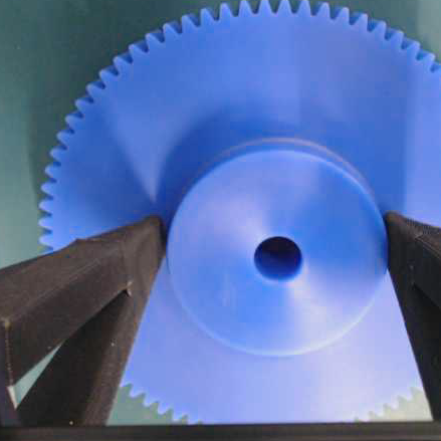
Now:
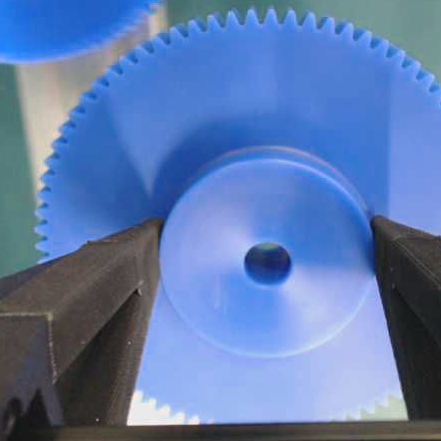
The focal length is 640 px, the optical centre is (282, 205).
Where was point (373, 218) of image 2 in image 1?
moved
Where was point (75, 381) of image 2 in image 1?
on the gripper
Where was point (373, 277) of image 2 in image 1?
moved
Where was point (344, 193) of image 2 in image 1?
moved
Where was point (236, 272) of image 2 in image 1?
moved
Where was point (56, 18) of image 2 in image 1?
out of view
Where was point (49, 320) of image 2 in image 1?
on the gripper
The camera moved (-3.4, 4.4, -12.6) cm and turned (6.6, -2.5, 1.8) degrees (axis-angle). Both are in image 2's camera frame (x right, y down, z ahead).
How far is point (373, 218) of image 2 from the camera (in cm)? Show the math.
Same point in image 1: it moved, so can't triangulate
Depth ≈ 16.8 cm
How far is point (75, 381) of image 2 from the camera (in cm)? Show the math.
Same point in image 1: it moves with the camera, so can't triangulate
Depth ≈ 13.1 cm
